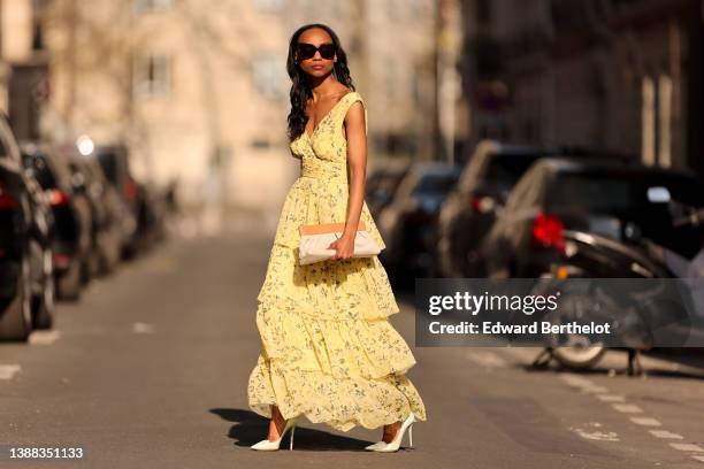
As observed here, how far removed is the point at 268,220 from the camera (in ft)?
262

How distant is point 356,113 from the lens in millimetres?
10781

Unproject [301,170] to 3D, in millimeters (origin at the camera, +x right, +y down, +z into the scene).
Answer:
(-229, -292, 11047)

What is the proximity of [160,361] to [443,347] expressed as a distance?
2984 millimetres

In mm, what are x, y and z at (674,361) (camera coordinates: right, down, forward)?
(2416, 952, 18109)

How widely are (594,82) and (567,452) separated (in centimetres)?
3778

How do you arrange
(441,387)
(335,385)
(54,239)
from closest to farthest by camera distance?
1. (335,385)
2. (441,387)
3. (54,239)

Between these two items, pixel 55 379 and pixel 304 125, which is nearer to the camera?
pixel 304 125

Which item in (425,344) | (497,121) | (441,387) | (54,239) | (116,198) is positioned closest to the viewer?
(441,387)

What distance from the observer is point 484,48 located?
65.5m

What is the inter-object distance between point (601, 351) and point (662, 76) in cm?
2513

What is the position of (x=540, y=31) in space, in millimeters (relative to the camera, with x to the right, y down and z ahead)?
(4468, -4824, 57469)

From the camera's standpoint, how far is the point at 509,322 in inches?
681

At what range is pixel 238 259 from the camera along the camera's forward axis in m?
41.0

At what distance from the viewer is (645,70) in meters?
42.8

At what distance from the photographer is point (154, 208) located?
4747 cm

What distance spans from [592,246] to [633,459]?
5905 mm

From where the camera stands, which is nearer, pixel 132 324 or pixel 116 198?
pixel 132 324

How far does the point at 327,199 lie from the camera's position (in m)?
10.9

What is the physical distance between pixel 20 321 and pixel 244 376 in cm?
316

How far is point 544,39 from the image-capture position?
5612 centimetres

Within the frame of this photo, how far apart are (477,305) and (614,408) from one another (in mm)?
5156

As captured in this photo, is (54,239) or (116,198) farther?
(116,198)
